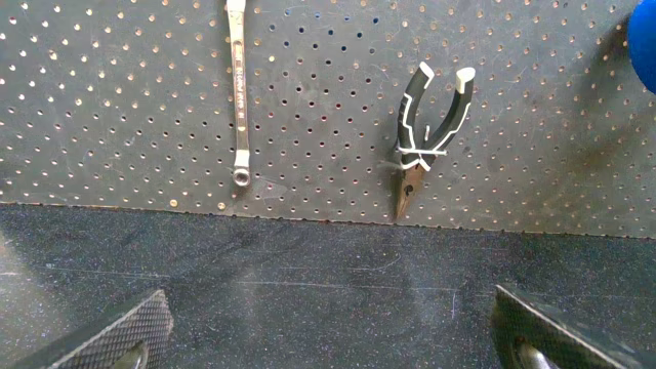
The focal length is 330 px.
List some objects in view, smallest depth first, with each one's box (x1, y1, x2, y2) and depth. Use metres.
1. black perforated pegboard: [0, 0, 656, 236]; 0.314 m
2. silver combination wrench: [227, 0, 250, 187]; 0.330 m
3. black and white pliers: [396, 61, 476, 219]; 0.340 m

